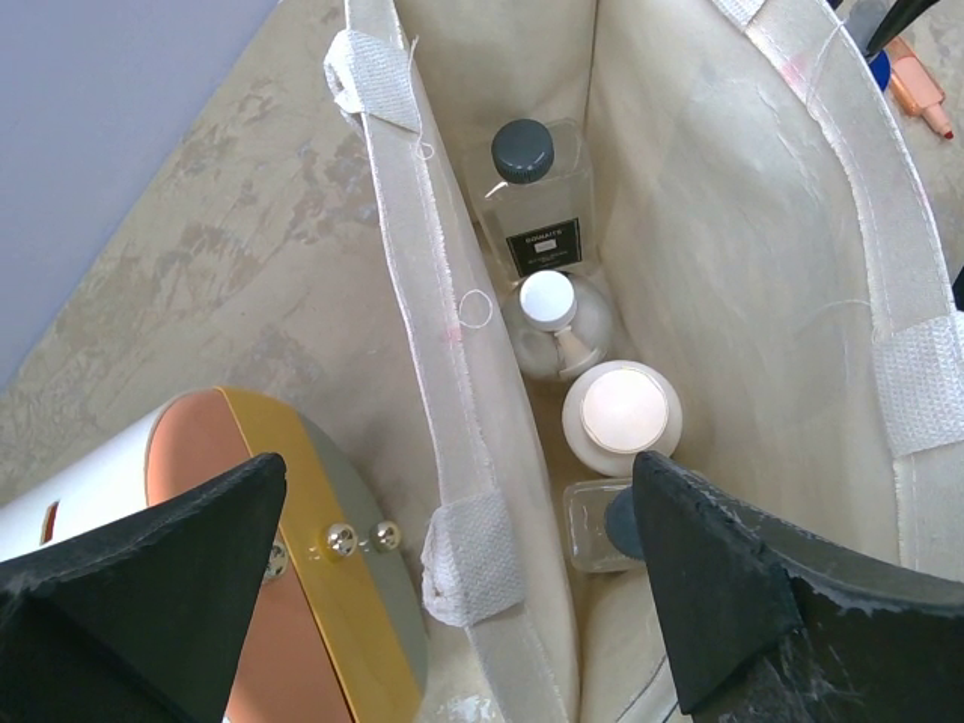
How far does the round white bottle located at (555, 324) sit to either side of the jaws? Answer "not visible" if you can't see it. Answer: That's 46 mm to the right.
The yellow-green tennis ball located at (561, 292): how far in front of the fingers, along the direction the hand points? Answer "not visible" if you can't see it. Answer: not visible
